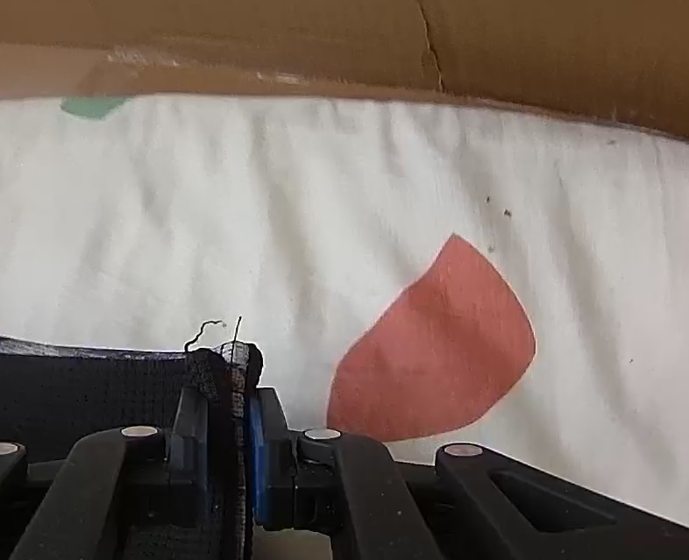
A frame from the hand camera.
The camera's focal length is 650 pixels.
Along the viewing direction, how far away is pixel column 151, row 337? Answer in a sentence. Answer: The camera sees pixel column 151, row 337 at a depth of 229 millimeters.
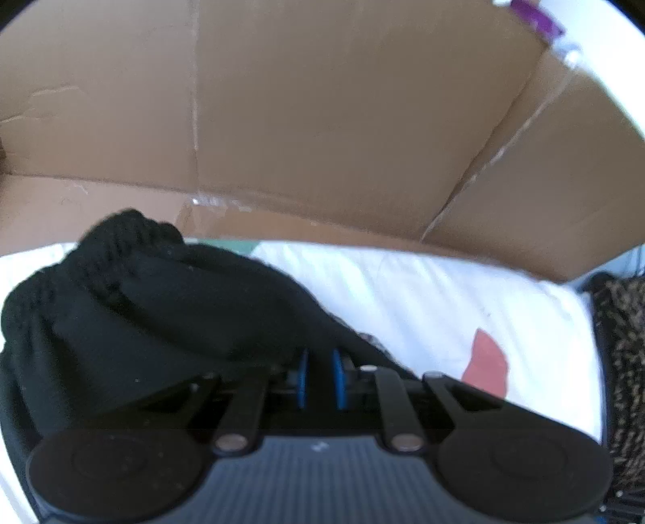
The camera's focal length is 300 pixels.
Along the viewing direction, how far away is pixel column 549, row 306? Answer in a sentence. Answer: The camera sees pixel column 549, row 306 at a depth of 295 millimeters.
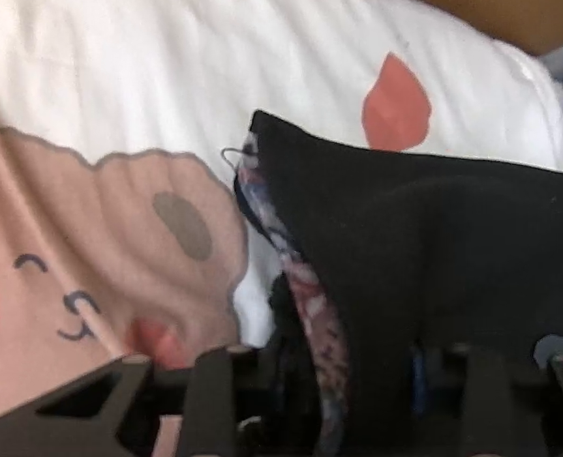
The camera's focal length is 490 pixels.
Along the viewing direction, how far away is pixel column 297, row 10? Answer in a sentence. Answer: The camera sees pixel column 297, row 10 at a depth of 277 millimeters.
